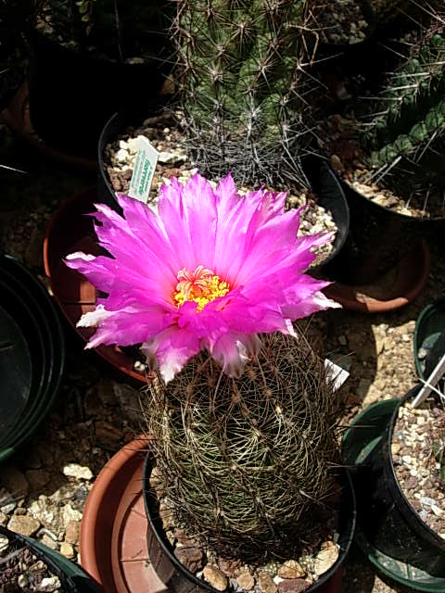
Depth to the plastic pot lip located at (209, 587), please. In cm, please. Round it.
Answer: It's roughly 56 cm from the lens.
Depth to point (290, 28), please. In cm, please. Round it.
Answer: It's roughly 66 cm from the lens.
Depth to the black plastic pot located at (85, 93), please. In cm, please. Round it.
Answer: It's roughly 80 cm from the lens.
Depth to the sunlit flower located at (199, 274), please. In cm, please. Round it.
Answer: It's roughly 50 cm from the lens.
